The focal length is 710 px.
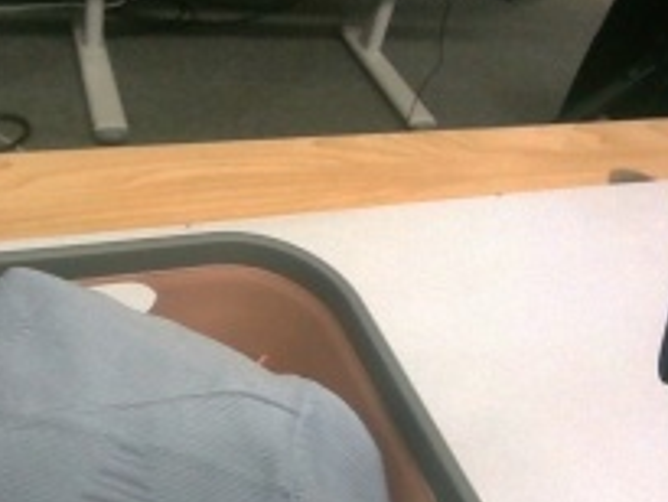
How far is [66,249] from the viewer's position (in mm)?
208

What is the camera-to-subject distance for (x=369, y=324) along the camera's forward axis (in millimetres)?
219

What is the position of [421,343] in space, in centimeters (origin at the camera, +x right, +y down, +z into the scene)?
(4.0, 4.3, 34.2)

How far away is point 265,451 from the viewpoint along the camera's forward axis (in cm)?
16.8

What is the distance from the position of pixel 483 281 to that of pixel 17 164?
0.269 metres

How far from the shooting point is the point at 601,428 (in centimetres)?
33.1

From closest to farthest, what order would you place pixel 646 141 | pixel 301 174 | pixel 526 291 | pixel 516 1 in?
pixel 526 291 → pixel 301 174 → pixel 646 141 → pixel 516 1

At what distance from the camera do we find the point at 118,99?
1.481 meters

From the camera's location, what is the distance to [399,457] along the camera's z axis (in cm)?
20.3

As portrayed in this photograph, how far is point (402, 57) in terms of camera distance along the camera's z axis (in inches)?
78.81

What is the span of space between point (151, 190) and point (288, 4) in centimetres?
182.5

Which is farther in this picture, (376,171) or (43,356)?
(376,171)

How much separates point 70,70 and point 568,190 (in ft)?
4.583

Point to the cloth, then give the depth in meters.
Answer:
[131,474], 0.153 meters

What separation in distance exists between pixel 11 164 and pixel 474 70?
181.7 centimetres

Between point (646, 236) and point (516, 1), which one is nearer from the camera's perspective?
point (646, 236)

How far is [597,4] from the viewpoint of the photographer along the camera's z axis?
2.689 meters

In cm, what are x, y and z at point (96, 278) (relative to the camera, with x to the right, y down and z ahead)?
(-7.4, 0.9, 21.4)
